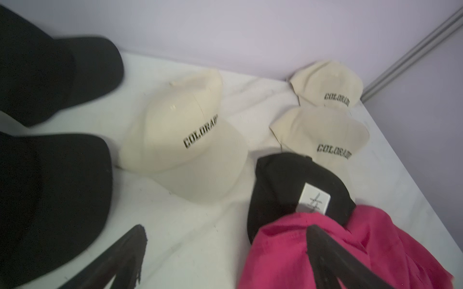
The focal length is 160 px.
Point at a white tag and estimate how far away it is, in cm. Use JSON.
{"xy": [314, 200], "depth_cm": 27.2}
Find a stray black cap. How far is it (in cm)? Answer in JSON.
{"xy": [57, 170], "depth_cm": 22.3}
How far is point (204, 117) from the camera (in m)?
0.279
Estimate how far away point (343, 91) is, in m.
0.460
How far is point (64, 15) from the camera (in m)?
0.338
